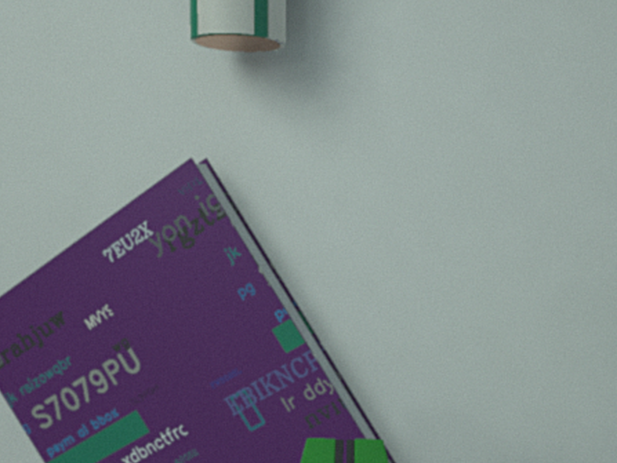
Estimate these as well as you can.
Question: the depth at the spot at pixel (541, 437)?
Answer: Depth: 0.210 m.

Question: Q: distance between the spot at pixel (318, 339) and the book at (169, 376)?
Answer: About 0.062 m.

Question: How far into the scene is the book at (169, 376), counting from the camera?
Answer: About 0.235 m.

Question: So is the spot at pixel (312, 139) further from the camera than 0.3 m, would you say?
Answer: No.

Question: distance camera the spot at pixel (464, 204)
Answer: Maybe 0.209 m.

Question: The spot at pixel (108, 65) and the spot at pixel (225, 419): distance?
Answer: About 0.151 m apart.

